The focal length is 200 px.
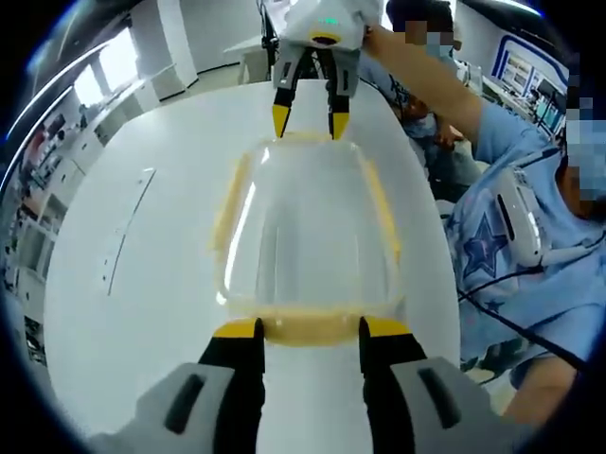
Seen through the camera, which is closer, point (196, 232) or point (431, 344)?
point (431, 344)

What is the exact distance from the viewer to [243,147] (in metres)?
0.36

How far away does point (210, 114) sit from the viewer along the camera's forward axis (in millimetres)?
452

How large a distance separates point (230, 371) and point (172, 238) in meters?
0.28

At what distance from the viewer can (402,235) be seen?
0.26m

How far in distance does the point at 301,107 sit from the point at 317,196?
0.30 m

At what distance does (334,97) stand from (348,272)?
214 millimetres

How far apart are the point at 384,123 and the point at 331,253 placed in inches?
13.65

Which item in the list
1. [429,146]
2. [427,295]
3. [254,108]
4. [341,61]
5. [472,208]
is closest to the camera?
[341,61]

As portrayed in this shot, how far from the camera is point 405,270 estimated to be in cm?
23.1

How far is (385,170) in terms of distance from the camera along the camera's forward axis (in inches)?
12.46

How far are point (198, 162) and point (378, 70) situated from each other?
2.231ft

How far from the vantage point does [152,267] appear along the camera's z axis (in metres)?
0.23

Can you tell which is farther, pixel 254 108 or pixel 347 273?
pixel 254 108

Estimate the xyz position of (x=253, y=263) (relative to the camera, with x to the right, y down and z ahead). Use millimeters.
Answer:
(-69, 47, 240)

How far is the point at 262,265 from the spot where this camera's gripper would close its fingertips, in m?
0.13

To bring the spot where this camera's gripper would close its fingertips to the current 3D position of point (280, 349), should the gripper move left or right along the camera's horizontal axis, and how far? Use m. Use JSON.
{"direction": "left", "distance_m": 0.028}

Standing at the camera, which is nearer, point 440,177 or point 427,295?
point 427,295

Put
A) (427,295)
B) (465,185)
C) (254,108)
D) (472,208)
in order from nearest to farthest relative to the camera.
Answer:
(427,295) → (472,208) → (254,108) → (465,185)

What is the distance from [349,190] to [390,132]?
0.682ft

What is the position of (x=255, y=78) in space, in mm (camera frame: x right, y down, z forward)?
(-721, -1984, 2091)

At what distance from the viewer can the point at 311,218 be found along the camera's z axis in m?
0.27

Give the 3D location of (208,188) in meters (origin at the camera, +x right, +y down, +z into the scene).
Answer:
(-0.170, -0.063, 0.306)

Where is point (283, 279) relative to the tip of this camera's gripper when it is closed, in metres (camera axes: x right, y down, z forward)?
(-0.027, 0.013, 0.105)

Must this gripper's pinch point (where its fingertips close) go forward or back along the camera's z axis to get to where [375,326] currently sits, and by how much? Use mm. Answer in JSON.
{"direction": "back", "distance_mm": 34}

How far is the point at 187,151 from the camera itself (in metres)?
0.37

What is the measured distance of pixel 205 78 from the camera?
9.358 ft
